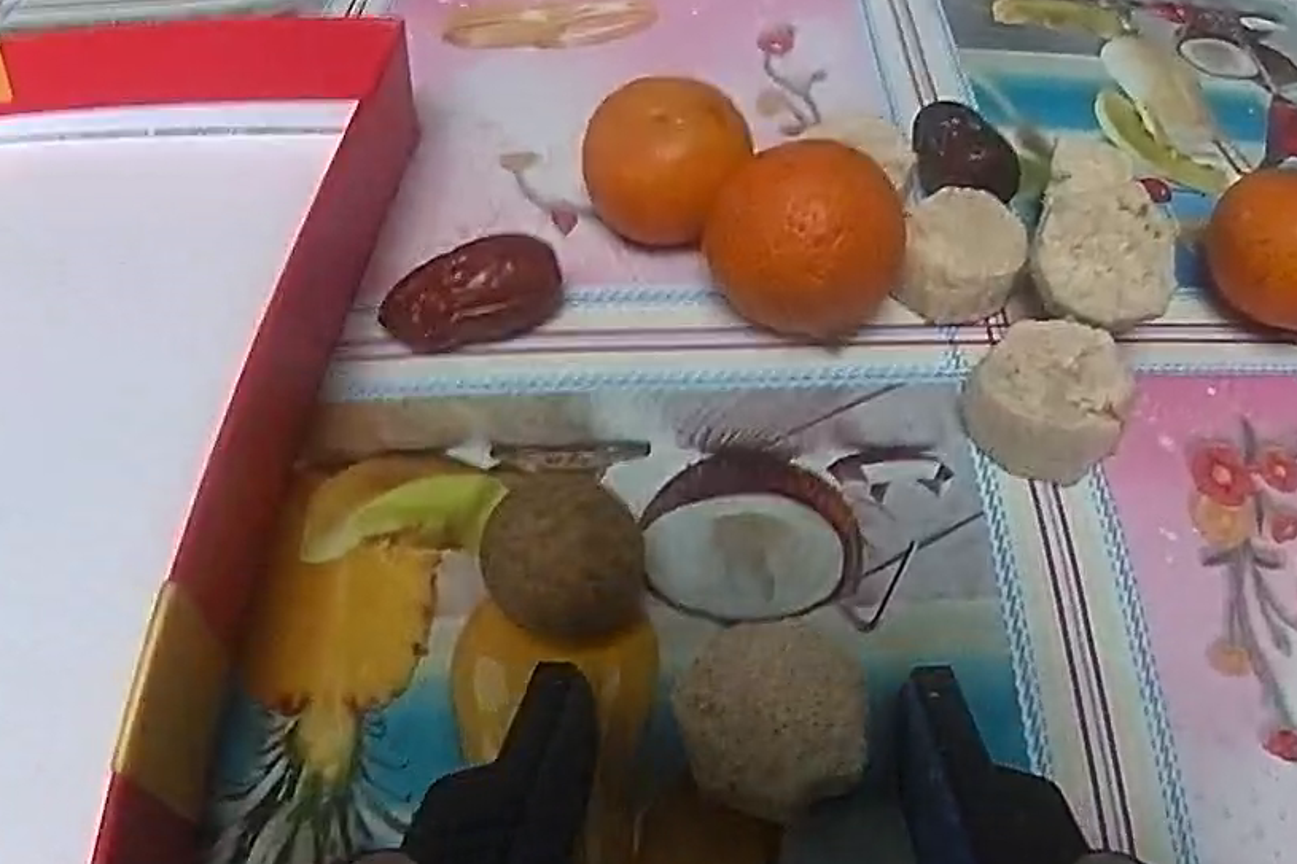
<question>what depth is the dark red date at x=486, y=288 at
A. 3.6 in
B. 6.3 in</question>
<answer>B</answer>
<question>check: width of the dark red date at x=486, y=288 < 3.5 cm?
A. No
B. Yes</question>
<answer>B</answer>
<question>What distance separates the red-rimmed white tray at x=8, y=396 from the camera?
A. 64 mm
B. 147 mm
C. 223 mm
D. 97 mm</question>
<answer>B</answer>
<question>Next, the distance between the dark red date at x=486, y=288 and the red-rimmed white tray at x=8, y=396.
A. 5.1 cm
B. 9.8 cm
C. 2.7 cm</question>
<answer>B</answer>
